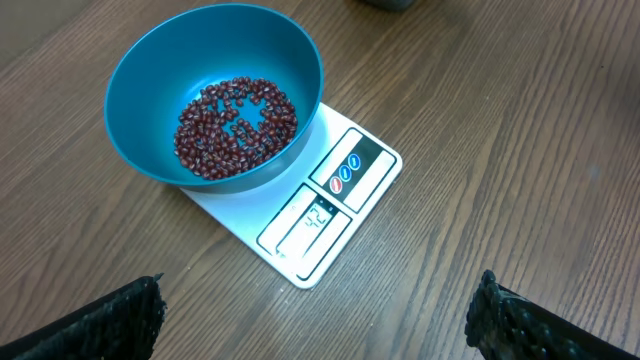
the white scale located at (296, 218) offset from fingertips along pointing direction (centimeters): 17.0
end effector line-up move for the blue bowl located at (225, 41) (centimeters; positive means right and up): -8.8, 5.6
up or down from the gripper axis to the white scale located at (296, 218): down
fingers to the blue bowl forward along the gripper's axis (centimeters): 25.4
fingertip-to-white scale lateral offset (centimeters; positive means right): -2.1
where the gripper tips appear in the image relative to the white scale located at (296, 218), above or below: below
